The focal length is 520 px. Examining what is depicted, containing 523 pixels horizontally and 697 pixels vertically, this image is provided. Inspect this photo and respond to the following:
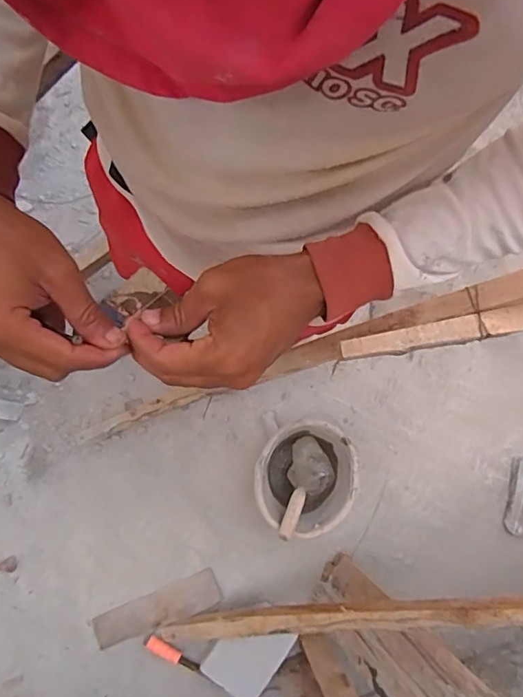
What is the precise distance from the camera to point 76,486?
4.260 ft

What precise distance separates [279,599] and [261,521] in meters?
0.185

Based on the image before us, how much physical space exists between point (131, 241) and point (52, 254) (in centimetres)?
37.2

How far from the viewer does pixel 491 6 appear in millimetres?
193

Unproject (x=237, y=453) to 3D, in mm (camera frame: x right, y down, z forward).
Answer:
(-64, 276, 1367)

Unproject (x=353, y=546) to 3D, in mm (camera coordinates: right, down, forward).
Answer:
(228, 492, 1296)

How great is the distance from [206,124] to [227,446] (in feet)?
3.662

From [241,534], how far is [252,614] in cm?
24.9

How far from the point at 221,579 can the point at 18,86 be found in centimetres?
119.6

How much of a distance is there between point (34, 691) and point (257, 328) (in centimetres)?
129.3

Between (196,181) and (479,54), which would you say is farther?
(196,181)

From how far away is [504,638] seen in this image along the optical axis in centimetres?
126.7

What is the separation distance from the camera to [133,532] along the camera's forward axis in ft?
4.243

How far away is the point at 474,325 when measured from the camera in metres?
0.724

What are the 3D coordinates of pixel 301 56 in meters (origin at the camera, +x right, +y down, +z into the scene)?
(0.014, -0.104, 0.186)

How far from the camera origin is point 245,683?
3.841 ft

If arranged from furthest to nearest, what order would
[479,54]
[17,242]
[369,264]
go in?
[369,264] → [17,242] → [479,54]

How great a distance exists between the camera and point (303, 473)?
1212 millimetres

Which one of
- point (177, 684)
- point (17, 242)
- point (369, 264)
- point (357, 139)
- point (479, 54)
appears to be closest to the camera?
point (479, 54)

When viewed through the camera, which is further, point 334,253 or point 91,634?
point 91,634

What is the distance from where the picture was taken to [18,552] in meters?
1.274

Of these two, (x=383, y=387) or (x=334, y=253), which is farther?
(x=383, y=387)

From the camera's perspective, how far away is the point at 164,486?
1329 mm
